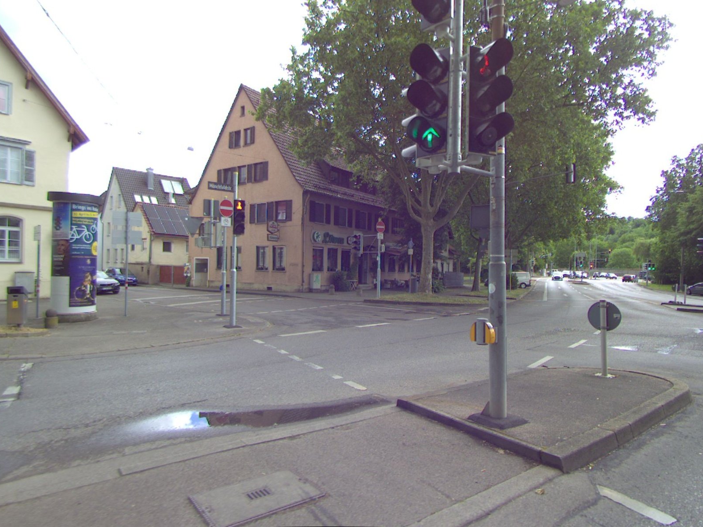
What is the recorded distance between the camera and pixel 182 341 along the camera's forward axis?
28.5ft

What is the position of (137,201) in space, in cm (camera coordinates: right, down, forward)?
(-1989, -553, 3925)

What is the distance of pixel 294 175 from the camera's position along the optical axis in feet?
91.8

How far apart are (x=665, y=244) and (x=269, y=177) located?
64.0 m

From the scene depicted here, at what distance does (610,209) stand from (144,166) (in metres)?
50.4

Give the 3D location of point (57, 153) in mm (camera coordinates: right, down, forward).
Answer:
(-15168, -5425, 21651)

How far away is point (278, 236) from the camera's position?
2896 centimetres

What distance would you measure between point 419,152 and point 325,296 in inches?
780

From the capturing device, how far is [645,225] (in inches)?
2867

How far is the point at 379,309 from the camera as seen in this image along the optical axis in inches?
678

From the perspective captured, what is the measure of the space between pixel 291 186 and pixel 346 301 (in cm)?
1071

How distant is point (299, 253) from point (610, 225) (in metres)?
35.3

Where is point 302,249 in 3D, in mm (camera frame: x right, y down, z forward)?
(-3213, -869, 28266)

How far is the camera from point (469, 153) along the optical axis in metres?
3.77

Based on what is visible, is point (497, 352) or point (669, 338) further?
point (669, 338)

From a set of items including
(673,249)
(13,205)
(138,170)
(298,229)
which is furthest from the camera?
(673,249)

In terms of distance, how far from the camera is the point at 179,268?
36.5 m

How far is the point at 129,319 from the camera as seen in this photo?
13.4 metres

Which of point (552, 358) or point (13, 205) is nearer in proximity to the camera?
point (552, 358)

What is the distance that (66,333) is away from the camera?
10.0m

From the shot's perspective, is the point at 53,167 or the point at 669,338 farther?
the point at 53,167

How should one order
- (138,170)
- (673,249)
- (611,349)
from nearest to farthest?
(611,349)
(138,170)
(673,249)

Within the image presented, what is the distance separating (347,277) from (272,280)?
5214 millimetres
